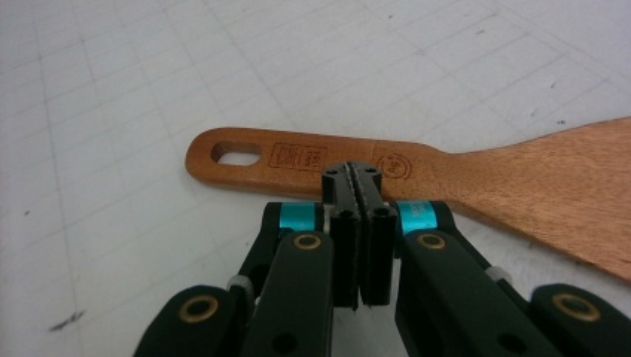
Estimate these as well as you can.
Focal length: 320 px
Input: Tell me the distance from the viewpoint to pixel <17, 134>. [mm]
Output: 148 millimeters
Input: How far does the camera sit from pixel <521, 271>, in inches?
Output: 3.8 inches
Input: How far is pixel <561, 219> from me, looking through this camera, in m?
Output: 0.100 meters
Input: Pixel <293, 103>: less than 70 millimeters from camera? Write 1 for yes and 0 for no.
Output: 0
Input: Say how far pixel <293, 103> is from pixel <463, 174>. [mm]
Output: 74 millimeters
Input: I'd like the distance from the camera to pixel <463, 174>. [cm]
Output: 10.0 centimeters
